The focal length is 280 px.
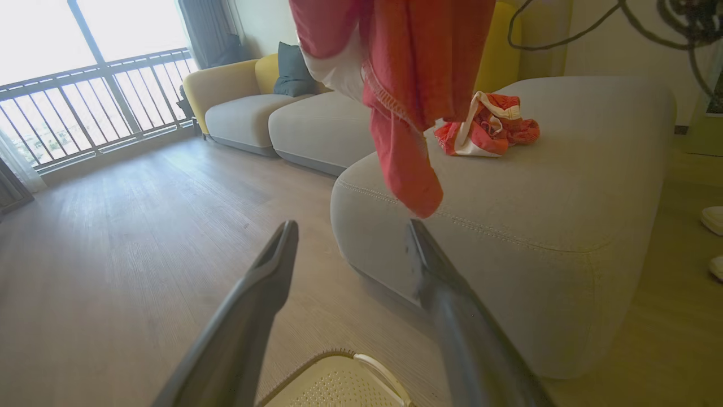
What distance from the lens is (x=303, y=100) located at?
1.708 metres

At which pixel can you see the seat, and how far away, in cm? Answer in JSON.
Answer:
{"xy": [536, 215], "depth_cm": 38.6}

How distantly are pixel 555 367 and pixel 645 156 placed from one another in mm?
416

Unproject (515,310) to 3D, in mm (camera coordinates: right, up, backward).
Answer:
(225, -164, -391)

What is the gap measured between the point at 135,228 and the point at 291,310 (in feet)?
3.839

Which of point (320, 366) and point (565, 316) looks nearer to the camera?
point (565, 316)

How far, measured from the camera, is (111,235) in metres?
1.378

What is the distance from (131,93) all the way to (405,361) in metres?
3.644

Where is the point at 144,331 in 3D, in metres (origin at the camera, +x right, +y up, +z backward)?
(-0.633, -0.400, -0.790)

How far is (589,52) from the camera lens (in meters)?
1.257

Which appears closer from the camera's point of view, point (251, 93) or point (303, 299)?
point (303, 299)

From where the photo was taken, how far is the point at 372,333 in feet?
2.171

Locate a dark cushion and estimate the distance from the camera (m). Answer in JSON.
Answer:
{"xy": [294, 71], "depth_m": 1.984}

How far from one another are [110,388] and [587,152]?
46.25 inches

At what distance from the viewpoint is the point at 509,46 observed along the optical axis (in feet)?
4.021

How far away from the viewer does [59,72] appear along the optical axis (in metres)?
2.385

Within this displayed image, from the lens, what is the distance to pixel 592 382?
0.493 metres

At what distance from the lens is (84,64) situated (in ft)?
8.147

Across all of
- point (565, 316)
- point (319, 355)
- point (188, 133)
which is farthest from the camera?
point (188, 133)
